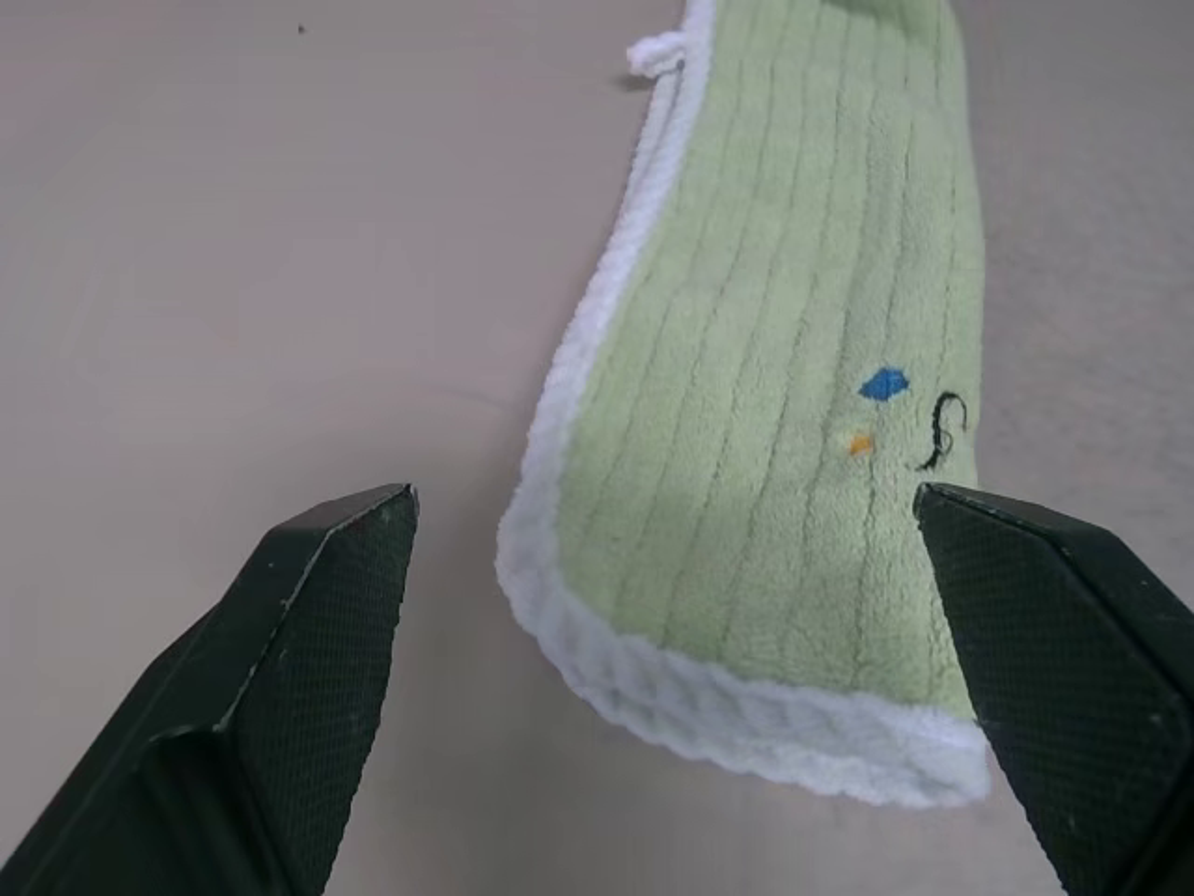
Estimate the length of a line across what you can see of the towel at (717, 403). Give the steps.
Physical span ≈ 10.5 cm
Opposite edges: (540, 406), (978, 401)
Apparent span = √((978 - 540)² + (406 - 401)²) = 438 px
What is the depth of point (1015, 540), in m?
0.079
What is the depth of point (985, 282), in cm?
21.2
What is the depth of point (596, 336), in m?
0.191
